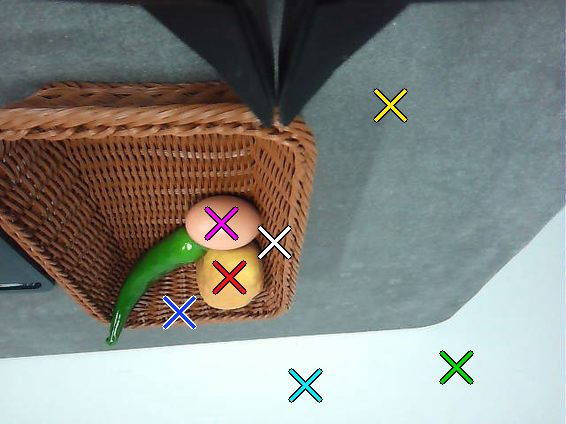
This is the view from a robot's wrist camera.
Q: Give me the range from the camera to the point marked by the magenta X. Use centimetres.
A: 30.5
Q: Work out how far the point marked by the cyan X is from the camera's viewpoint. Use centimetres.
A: 65.3
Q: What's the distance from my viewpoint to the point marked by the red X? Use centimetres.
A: 34.6
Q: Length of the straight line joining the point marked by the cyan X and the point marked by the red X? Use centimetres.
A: 39.1
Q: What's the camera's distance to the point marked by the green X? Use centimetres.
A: 65.8
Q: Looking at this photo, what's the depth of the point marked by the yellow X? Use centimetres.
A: 27.4
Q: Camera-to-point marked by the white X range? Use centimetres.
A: 32.7
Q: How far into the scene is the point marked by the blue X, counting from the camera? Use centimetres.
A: 42.1
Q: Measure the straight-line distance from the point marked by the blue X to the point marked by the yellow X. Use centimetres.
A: 29.3
